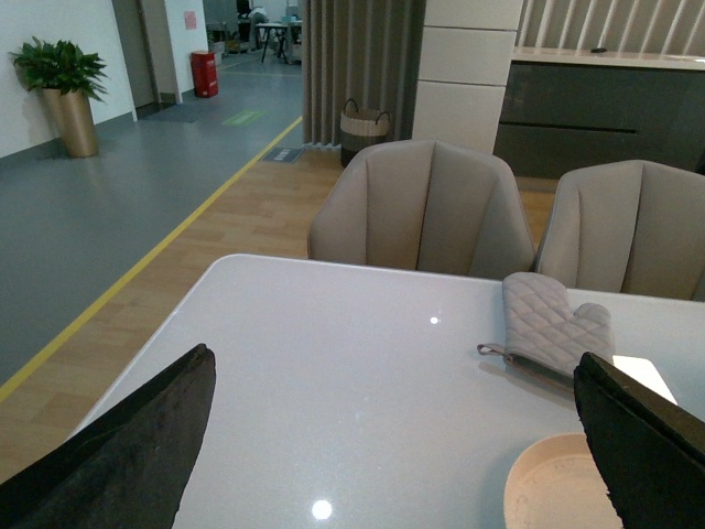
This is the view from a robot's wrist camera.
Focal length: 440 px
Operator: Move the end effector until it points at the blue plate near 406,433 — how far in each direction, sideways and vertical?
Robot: no blue plate in view
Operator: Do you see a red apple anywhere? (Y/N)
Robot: N
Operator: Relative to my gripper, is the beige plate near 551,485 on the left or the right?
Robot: right
